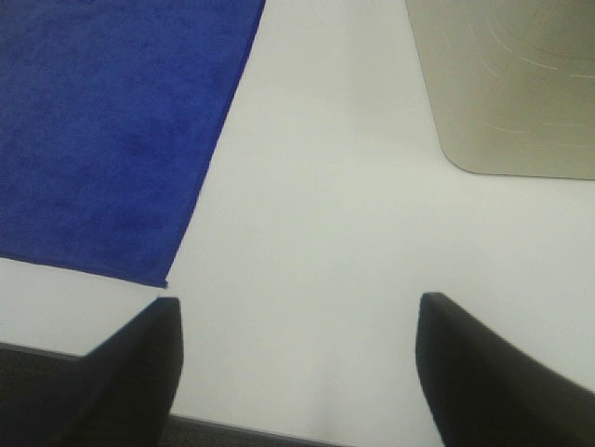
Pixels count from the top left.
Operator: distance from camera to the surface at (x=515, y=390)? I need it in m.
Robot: Depth: 0.075 meters.
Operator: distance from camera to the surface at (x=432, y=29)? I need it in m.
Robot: Depth: 0.429 meters.
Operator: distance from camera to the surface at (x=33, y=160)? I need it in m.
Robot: Depth: 0.394 meters.
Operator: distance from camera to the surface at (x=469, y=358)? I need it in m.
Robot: Depth: 0.091 meters.
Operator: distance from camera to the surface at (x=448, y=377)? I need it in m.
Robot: Depth: 0.101 meters.
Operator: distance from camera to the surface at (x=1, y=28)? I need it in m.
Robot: Depth: 0.469 meters.
